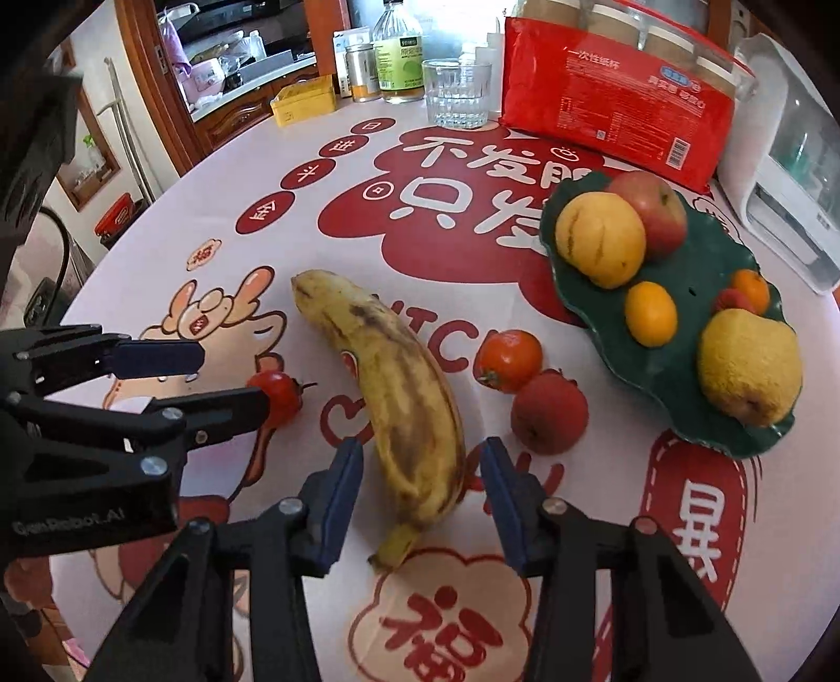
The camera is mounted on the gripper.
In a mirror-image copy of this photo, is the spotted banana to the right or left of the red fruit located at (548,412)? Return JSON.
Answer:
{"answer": "right"}
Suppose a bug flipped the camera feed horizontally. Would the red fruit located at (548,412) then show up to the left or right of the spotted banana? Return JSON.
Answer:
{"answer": "left"}
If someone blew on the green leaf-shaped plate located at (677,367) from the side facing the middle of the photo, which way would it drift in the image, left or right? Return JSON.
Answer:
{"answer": "right"}
